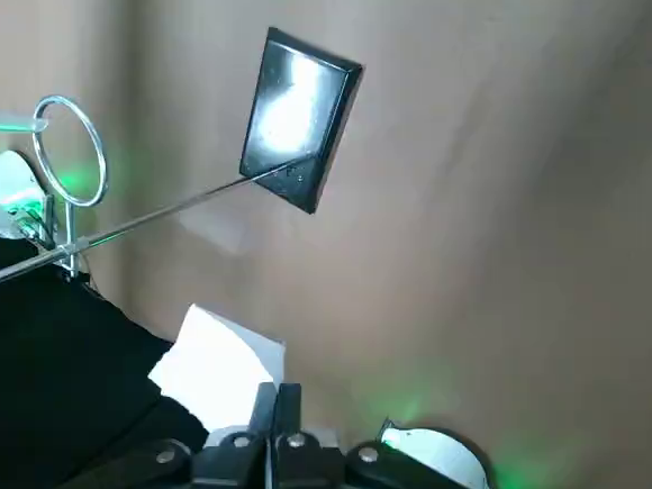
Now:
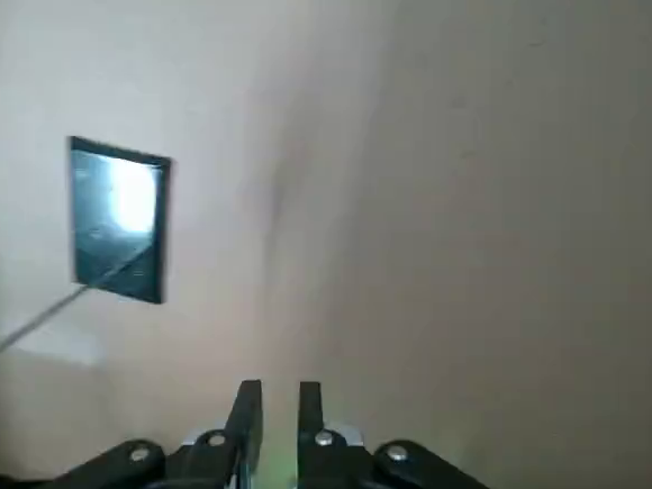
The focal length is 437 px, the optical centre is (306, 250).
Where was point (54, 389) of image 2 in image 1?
[196, 266]
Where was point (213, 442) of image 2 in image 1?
on the gripper
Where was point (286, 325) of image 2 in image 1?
[427, 266]
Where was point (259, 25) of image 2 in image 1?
out of view
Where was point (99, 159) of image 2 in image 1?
[290, 53]
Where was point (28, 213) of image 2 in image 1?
[213, 97]
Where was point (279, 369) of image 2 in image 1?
[406, 308]
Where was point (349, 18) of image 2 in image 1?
out of view
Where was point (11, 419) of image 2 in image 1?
[158, 281]
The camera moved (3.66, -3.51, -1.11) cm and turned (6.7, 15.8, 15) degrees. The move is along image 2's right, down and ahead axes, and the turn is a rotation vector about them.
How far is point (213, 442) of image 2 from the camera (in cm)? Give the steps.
In image 1: it moves with the camera, so can't triangulate
Estimated depth ≈ 11.4 cm
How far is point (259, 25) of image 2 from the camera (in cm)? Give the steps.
In image 1: out of view, so can't triangulate
Estimated depth ≈ 45.3 cm
